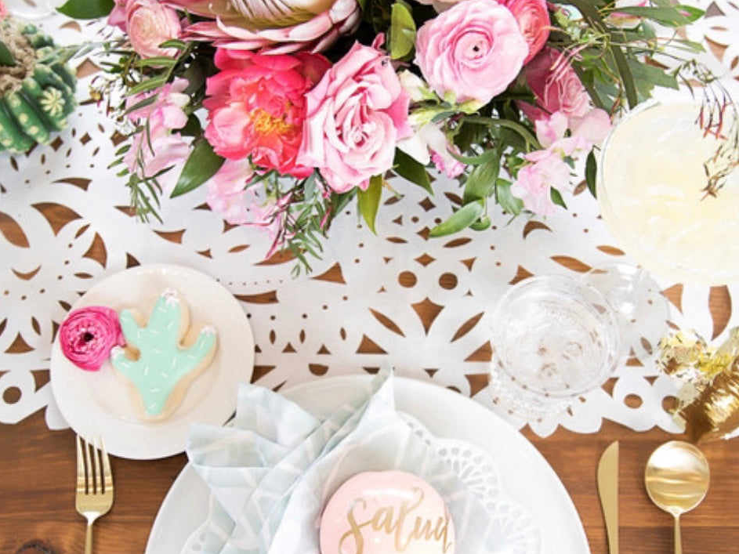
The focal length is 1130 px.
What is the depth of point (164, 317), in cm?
74.8
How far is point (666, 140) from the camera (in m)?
0.694
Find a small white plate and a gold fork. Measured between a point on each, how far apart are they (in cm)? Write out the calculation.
Small white plate: at (114, 393), depth ~ 75.2 cm
Gold fork: at (92, 511), depth ~ 73.9 cm
Difference in the image plane ~ 7.8 cm
Depth difference = 75.2 - 73.9 = 1.3 cm
Total distance = sqrt(difference in the image plane**2 + depth difference**2) = sqrt(7.8**2 + 1.3**2) = 7.9 cm
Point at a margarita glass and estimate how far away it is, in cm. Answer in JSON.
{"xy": [680, 196], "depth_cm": 69.1}
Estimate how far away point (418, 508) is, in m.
0.659
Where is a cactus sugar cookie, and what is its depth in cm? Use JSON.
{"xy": [162, 354], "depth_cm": 74.2}
